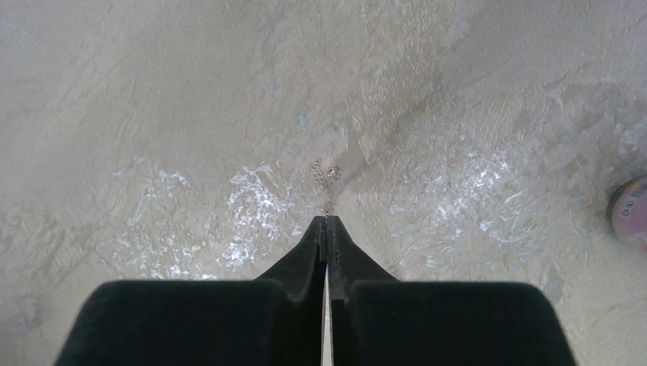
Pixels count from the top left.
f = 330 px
Checking point 222,226 against point 402,68, the farther from the camera turns out to be point 222,226.
Point 136,70 lies at a distance from point 214,173 of about 7.5 cm.
The camera sees point 214,173 at a depth of 20.5 cm.
Point 225,74 and point 222,226 sit about 9.4 cm from each other.
